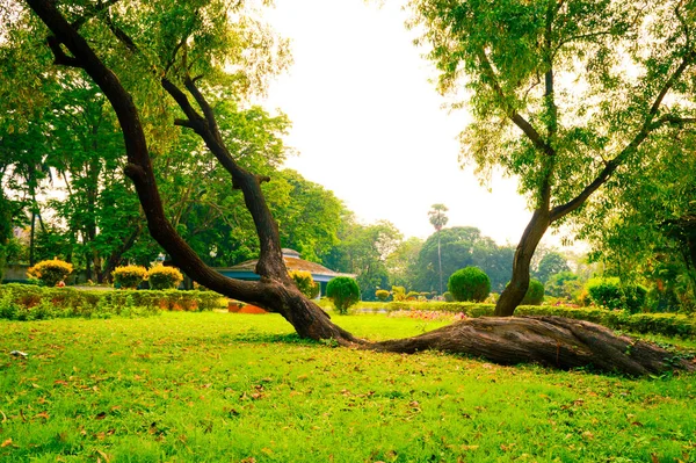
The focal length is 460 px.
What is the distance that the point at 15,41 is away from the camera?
28.6 feet

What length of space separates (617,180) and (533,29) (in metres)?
4.42

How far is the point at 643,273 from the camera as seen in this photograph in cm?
1386

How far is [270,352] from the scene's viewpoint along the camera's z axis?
25.0ft

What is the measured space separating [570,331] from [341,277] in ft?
49.2

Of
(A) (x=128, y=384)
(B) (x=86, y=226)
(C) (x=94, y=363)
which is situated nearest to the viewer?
(A) (x=128, y=384)

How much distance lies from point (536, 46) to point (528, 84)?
97.9 inches

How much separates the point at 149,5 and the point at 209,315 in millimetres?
11559

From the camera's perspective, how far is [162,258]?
34.9m

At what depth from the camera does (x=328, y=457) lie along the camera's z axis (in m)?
3.32

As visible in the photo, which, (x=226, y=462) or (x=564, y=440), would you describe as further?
(x=564, y=440)

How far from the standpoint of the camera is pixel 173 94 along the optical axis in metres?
10.4

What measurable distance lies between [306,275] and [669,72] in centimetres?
1855

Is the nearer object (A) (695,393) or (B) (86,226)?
(A) (695,393)

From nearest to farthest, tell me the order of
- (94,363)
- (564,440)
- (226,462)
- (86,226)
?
(226,462) < (564,440) < (94,363) < (86,226)

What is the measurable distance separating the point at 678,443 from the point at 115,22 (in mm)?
11139

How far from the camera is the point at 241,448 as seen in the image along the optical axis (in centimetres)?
342

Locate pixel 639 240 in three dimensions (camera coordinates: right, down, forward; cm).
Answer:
(668, 21, 1044)

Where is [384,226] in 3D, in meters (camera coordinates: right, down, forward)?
(5.12, -0.65, 63.84)

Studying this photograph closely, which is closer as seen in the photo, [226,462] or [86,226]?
[226,462]

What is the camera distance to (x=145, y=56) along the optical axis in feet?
29.5

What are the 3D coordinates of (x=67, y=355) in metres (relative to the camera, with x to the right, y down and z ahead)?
(-4.05, 1.79, 6.59)

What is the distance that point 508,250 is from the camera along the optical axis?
71.8 m
